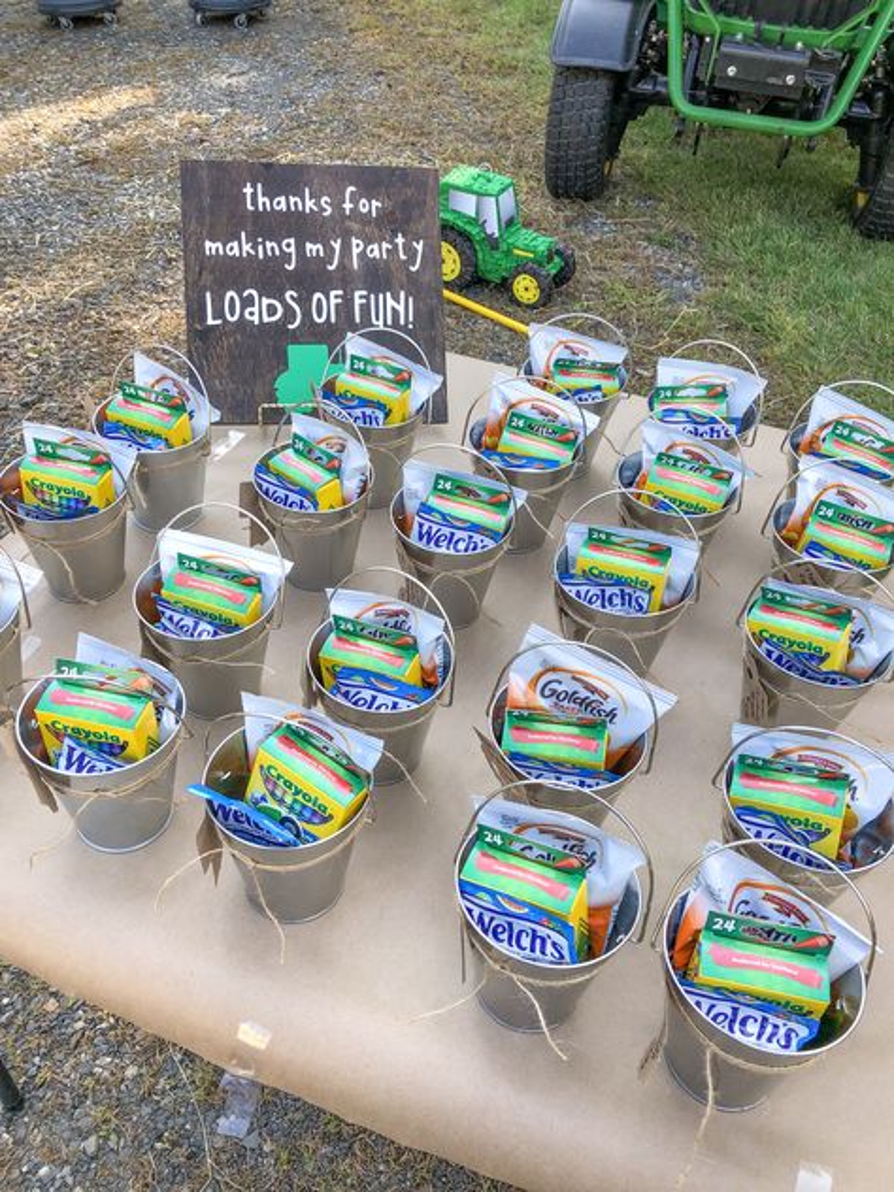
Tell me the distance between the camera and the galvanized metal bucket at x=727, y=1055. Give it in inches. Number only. 29.8
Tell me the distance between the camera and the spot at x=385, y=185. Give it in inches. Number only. 53.4
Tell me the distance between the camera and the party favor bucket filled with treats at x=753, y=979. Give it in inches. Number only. 30.4
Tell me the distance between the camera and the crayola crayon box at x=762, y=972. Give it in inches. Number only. 30.5
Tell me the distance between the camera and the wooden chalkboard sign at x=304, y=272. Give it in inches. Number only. 53.7
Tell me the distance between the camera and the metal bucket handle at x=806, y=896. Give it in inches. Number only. 31.2
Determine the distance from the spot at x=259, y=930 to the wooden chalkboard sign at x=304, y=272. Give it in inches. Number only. 28.2
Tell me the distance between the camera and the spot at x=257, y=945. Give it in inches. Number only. 35.1
